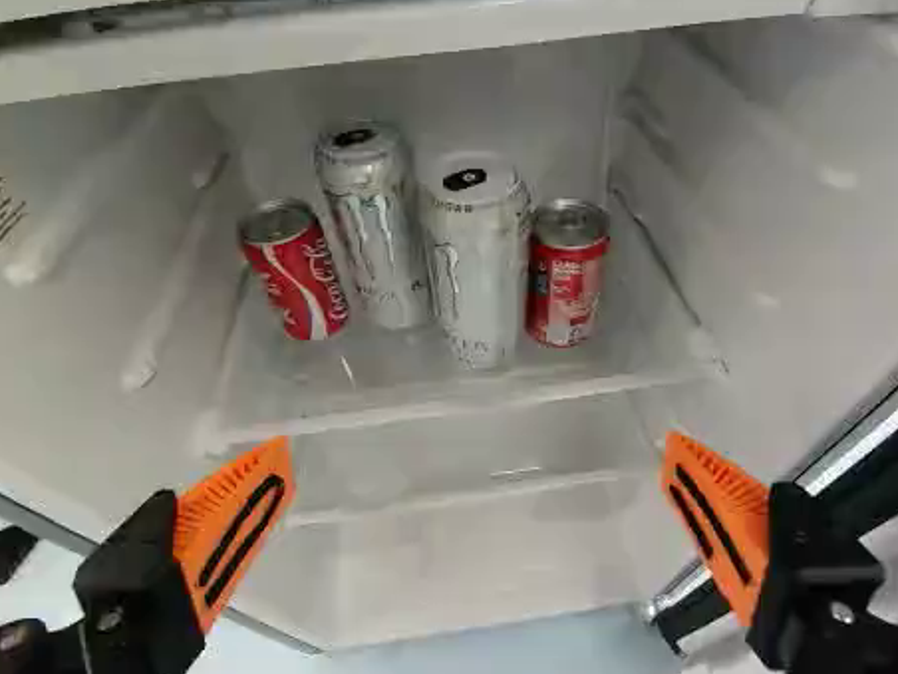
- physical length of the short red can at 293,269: 11.0cm
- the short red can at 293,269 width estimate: 5.1cm
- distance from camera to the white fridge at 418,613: 59.9cm
